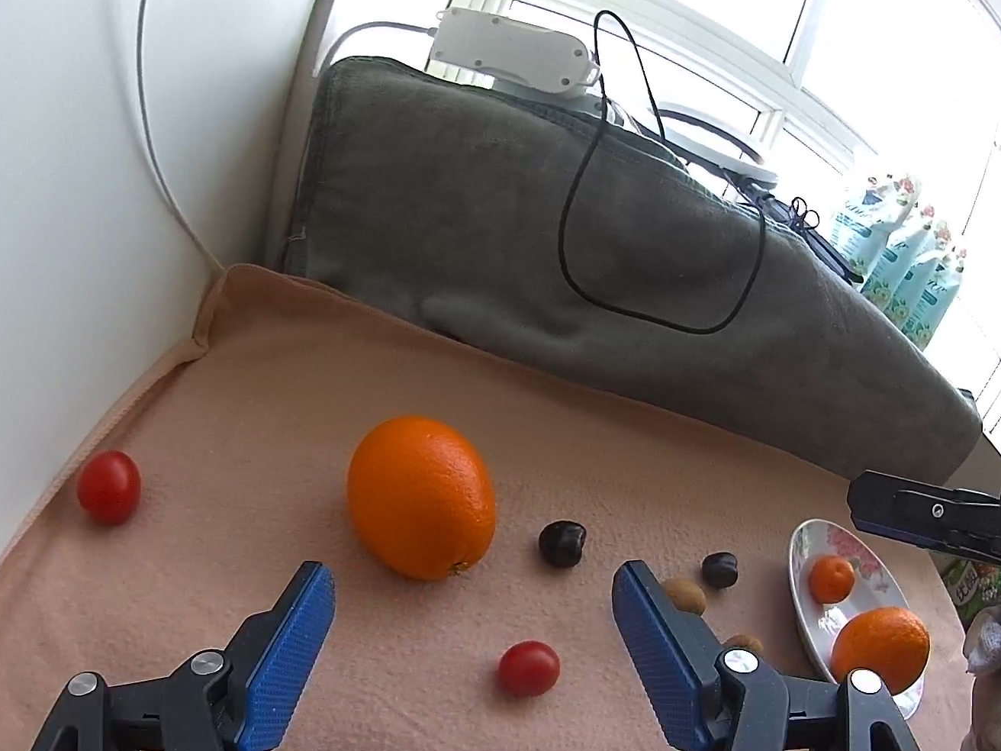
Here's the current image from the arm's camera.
the cherry tomato at x=107, y=485 or the plate farther away = plate
straight-line distance the big orange at x=421, y=503 to the plate at x=815, y=537 (inches) = 12
